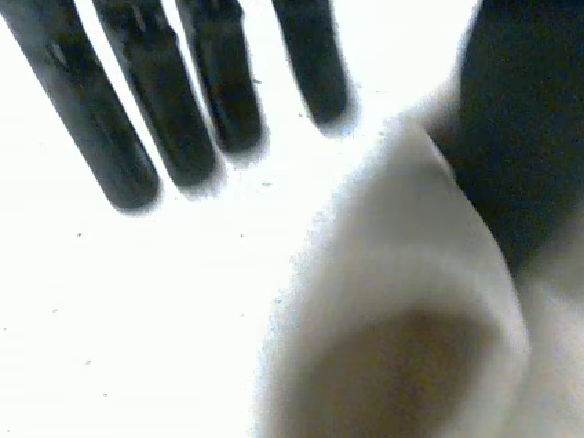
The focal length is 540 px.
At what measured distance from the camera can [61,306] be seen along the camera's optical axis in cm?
44.8

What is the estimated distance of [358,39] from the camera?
63.6cm

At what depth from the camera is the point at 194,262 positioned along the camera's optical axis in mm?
502

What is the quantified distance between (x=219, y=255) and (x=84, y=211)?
0.417 ft

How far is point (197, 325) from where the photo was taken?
1.609 feet

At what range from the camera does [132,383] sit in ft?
1.50

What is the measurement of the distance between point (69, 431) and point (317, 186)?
0.32 meters

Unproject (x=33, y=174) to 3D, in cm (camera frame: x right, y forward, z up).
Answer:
(-22.1, 46.1, 3.8)

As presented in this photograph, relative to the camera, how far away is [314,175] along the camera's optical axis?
1.882 feet

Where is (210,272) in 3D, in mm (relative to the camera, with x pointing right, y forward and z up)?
(-77, 506, -50)

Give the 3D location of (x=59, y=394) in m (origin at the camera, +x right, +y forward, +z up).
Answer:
(-0.188, 0.433, -0.143)

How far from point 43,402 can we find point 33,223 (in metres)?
0.15

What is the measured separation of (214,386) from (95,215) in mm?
185

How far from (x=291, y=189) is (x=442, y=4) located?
0.35 m

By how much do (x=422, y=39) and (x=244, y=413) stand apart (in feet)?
1.61

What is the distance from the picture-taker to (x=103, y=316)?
0.46 m

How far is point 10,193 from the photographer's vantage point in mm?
450

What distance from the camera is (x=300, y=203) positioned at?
56.0cm

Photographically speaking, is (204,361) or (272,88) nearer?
(204,361)

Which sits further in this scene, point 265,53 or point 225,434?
point 265,53
